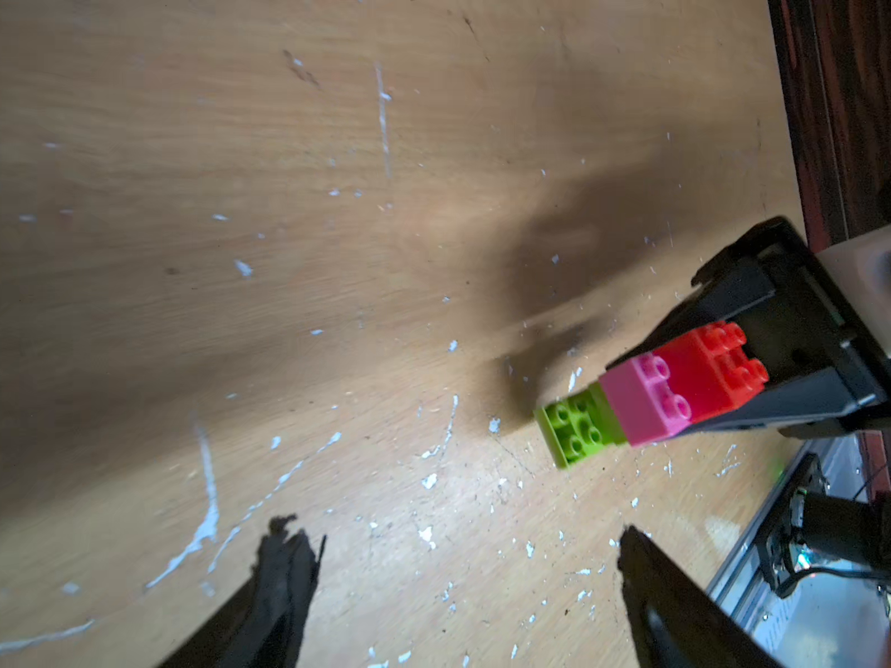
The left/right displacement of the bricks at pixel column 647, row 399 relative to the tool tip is 8 cm to the right.
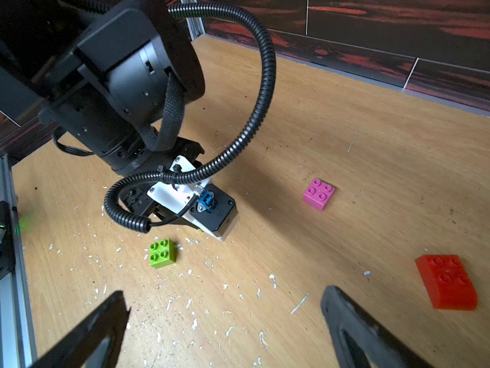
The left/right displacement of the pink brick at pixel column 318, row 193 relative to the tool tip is 14 cm to the right.
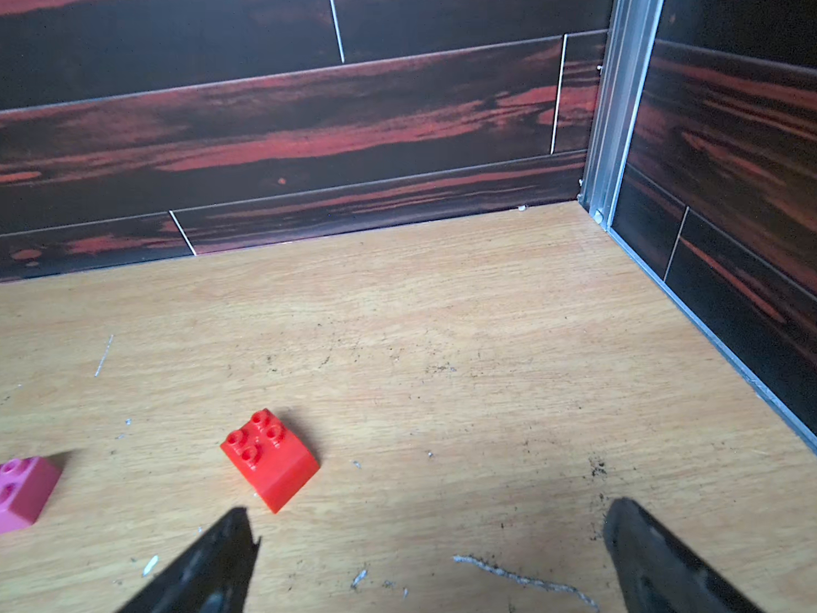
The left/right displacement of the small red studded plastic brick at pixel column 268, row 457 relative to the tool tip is 9 cm to the left.
